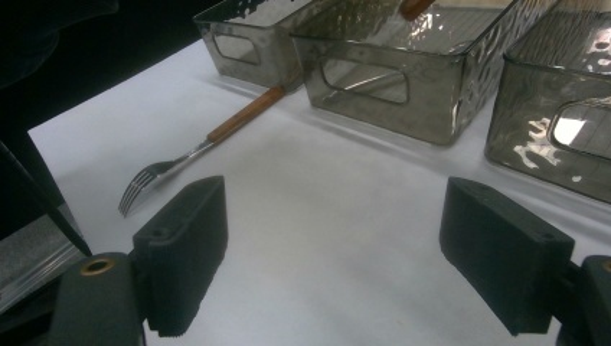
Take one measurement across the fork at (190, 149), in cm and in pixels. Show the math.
Actual size: about 19.4 cm
Edges: (120, 203), (274, 86)
Apparent size = sqrt((274 - 120)^2 + (203 - 86)^2) = 193 px
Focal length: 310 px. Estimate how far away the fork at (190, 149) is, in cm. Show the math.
Distance from the camera = focal length * actual size / apparent size = 310 * 19.4 / 193 = 31.2 cm
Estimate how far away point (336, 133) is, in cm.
28.6
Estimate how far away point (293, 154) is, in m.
0.279
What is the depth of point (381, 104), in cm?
25.4
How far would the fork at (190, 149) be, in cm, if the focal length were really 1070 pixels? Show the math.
Distance from the camera = focal length * actual size / apparent size = 1070 * 19.4 / 193 = 107.6 cm
